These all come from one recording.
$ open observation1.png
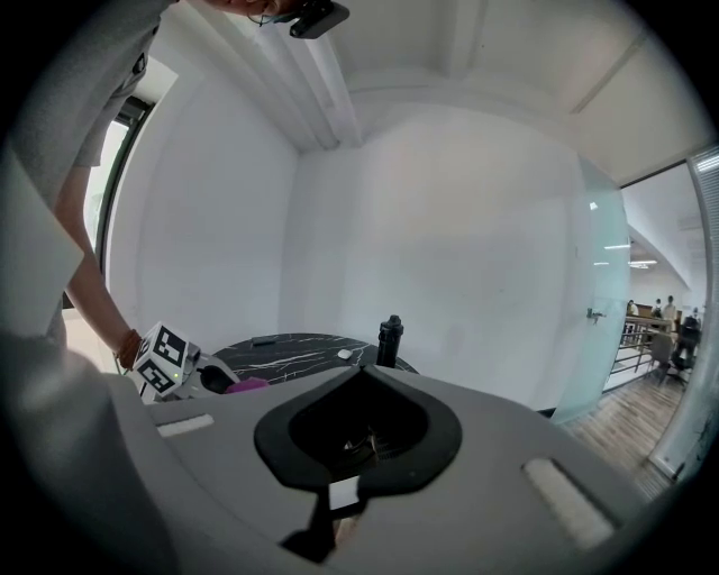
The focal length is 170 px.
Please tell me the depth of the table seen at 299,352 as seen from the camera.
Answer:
about 0.67 metres
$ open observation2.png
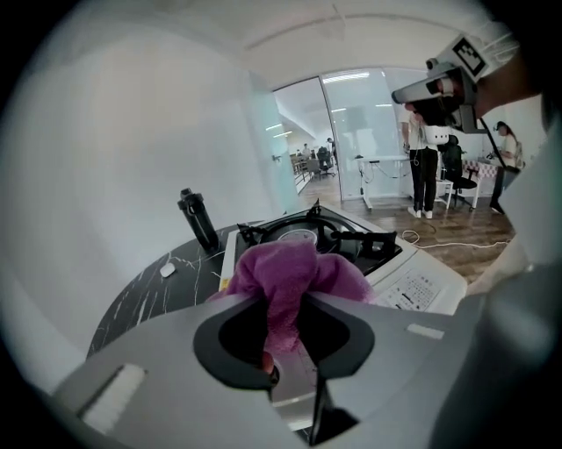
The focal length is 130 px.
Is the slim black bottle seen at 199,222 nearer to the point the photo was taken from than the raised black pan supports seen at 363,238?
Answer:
no
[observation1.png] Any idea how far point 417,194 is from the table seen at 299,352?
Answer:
about 1.12 metres
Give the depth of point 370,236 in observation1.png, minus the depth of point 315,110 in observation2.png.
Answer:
-1.31 metres
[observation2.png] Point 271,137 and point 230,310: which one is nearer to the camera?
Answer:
point 230,310
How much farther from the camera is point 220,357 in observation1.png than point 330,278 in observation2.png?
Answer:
0.38 metres
